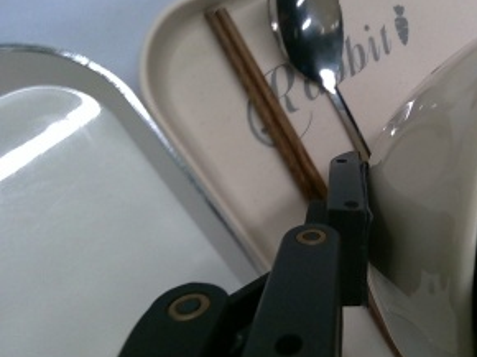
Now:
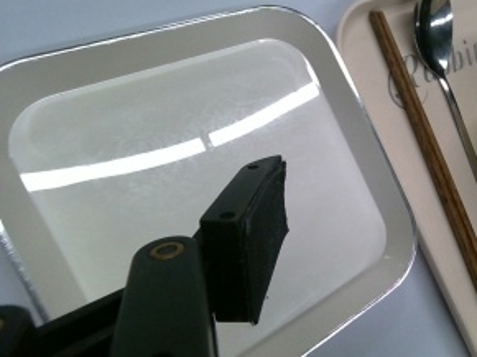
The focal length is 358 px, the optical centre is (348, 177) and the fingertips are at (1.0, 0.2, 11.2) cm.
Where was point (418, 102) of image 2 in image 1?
[294, 137]
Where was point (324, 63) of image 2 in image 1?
[124, 109]
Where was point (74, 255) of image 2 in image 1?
out of view
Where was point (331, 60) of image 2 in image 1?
[127, 104]
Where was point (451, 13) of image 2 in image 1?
out of view
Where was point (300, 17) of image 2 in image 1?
[58, 52]
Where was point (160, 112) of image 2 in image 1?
out of view
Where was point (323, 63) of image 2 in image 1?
[122, 109]
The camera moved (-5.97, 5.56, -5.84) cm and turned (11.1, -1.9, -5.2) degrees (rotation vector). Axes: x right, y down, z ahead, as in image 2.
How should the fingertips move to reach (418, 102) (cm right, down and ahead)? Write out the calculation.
Same point in image 1: (294, 137)
Lens distortion: small
With the camera's turn undone = (294, 137) rotated by (-11.1, 1.9, 5.2) degrees = (307, 202)
Disparity in x = 307 - 418 = -111 px
Pixels from centre = 307 - 348 = -41 px
Depth = (focal length * move right - pixels from centre * move ahead) / disparity = (358 * (-5.97) - (-41) * (-5.84)) / (-111) = (-2137.26 - 239.44) / (-111) = -2376.7 / (-111) = 21.4 cm
Right of the camera = (x - centre x) * depth / focal length = (418 - 348) * 21.4 / 358 = 4.2 cm
Down from the camera = (y - centre y) * depth / focal length = (102 - 177) * 21.4 / 358 = -4.5 cm
From the fingertips = (right, down, depth) - fingertips = (4.2, -4.5, 21.4) - (1.0, 0.2, 11.2) = (3.2, -4.7, 10.2) cm
If I closed now, would that point be between the fingertips? no
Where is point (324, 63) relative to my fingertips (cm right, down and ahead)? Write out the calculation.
Same point in image 1: (124, 109)
Lens distortion: small
With the camera's turn undone = (124, 109) rotated by (-11.1, 1.9, 5.2) degrees = (149, 161)
Disparity in x = 149 - 324 = -175 px
Pixels from centre = 149 - 348 = -199 px
Depth = (focal length * move right - pixels from centre * move ahead) / disparity = (358 * (-5.97) - (-199) * (-5.84)) / (-175) = (-2137.26 - 1162.16) / (-175) = -3299.42 / (-175) = 18.9 cm
Right of the camera = (x - centre x) * depth / focal length = (324 - 348) * 18.9 / 358 = -1.3 cm
Down from the camera = (y - centre y) * depth / focal length = (63 - 177) * 18.9 / 358 = -6.0 cm
From the fingertips = (right, down, depth) - fingertips = (-1.3, -6.0, 18.9) - (1.0, 0.2, 11.2) = (-2.3, -6.2, 7.7) cm
If I closed now, would that point be between the fingertips? no
